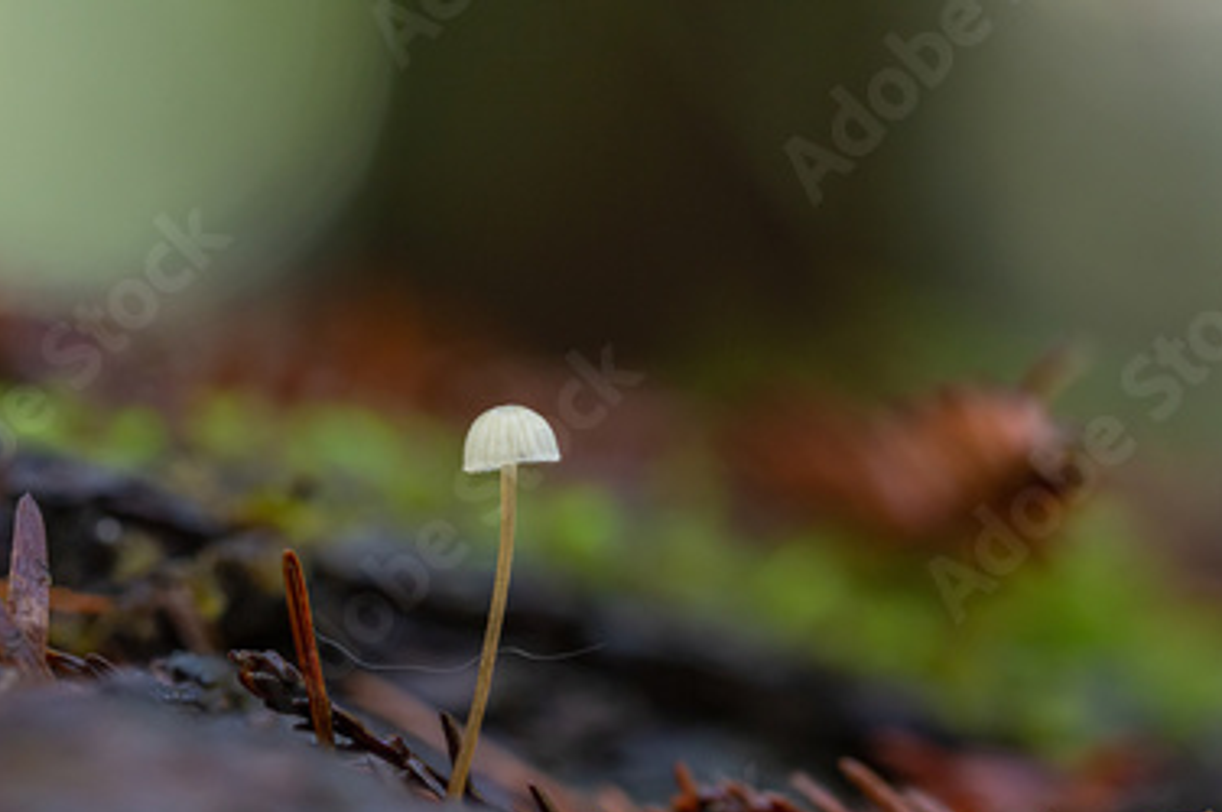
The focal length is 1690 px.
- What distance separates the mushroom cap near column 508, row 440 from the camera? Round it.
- 12 cm
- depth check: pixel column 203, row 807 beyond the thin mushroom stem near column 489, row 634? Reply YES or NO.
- NO
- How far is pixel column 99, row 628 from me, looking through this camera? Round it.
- 13 cm
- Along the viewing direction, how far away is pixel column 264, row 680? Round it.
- 11 cm
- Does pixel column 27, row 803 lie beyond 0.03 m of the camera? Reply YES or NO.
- YES
